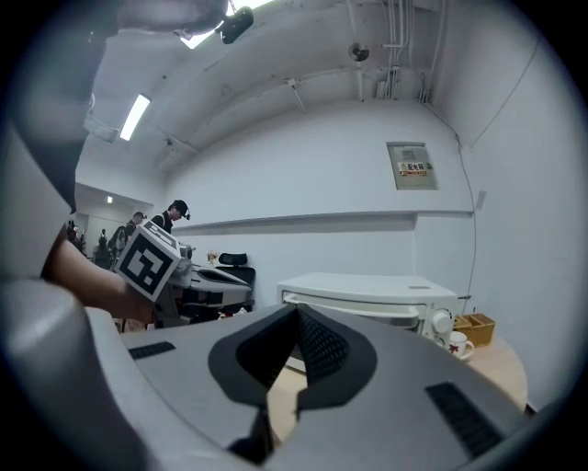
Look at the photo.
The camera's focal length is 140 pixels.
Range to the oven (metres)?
0.26

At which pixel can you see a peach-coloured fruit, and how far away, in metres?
Not in view.

